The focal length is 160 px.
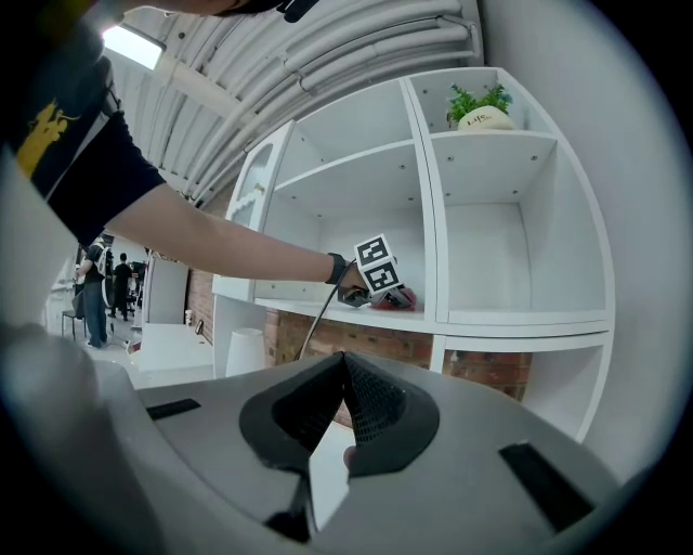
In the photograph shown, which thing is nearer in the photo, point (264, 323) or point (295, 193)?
point (295, 193)

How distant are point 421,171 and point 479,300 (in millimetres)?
358

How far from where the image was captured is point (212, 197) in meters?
1.97

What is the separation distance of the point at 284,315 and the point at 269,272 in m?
0.56

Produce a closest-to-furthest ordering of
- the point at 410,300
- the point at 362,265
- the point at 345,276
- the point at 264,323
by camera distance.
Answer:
the point at 362,265
the point at 345,276
the point at 410,300
the point at 264,323

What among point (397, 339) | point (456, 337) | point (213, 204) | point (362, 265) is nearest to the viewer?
point (456, 337)

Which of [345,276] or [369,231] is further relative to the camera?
[369,231]

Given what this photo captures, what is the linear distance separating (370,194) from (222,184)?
7.963ft

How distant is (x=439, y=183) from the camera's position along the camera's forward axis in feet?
0.69

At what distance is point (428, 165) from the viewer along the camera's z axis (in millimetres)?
223

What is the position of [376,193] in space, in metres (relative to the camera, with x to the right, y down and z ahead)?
(0.081, -0.219, 0.415)

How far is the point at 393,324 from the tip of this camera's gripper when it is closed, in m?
0.14

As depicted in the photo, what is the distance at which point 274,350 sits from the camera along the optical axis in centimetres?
75.2

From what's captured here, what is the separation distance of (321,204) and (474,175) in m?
0.42

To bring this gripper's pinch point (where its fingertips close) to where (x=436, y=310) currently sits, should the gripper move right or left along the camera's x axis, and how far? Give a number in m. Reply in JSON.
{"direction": "right", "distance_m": 0.124}

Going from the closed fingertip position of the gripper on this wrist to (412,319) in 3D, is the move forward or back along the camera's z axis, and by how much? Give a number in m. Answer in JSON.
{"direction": "forward", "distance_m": 0.110}

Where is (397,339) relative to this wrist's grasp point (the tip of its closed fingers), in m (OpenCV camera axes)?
(0.171, 0.156, 0.383)

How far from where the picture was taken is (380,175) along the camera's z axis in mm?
342

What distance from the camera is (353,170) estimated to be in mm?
338

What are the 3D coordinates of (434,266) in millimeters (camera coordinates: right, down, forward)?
(117, -11, 202)

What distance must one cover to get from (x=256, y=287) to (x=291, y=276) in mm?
177

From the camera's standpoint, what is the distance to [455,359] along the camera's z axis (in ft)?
1.35

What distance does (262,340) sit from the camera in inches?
21.36

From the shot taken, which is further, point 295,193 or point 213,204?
point 213,204

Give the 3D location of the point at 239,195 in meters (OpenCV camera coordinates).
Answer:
(-0.417, -0.307, 0.541)

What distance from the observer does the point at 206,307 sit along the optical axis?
1343mm

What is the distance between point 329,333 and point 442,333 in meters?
0.49
